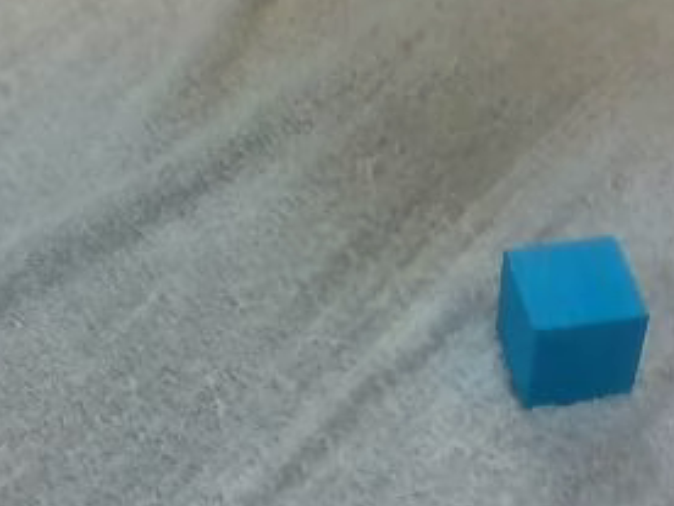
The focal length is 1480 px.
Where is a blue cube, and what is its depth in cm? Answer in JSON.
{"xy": [570, 306], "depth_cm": 48.7}
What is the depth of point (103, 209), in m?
0.552
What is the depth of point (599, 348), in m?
0.493
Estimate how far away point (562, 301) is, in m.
0.488
